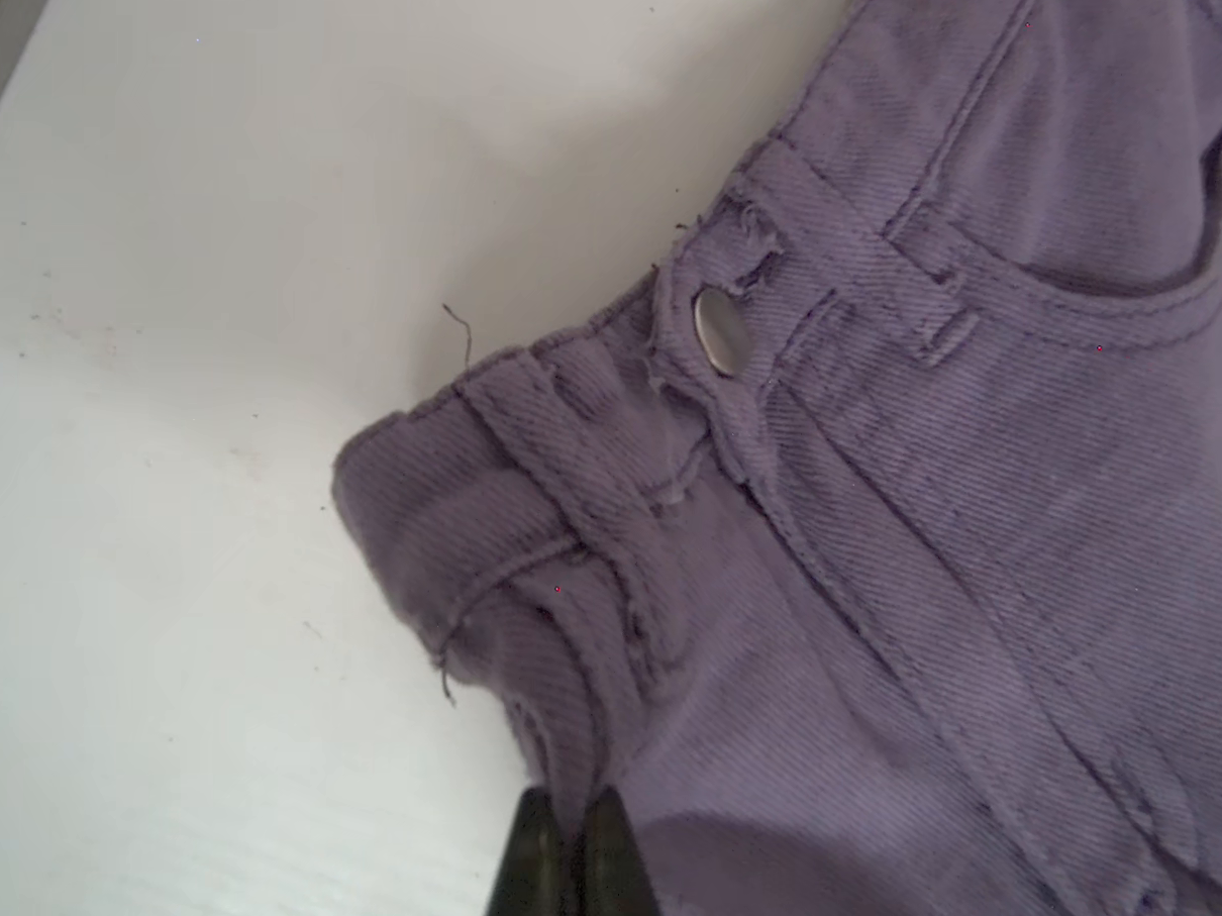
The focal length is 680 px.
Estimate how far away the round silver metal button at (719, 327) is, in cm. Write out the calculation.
Actual size: about 1.8 cm
Opposite edges: (701, 291), (741, 372)
Size in pixels = sqrt((741 - 701)^2 + (372 - 291)^2) = 90 px
Depth = focal length * actual size / size in pixels = 680 * 1.8 / 90 = 13.6 cm
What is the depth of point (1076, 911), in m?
0.143
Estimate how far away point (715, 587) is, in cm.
13.9
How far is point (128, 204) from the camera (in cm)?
14.5
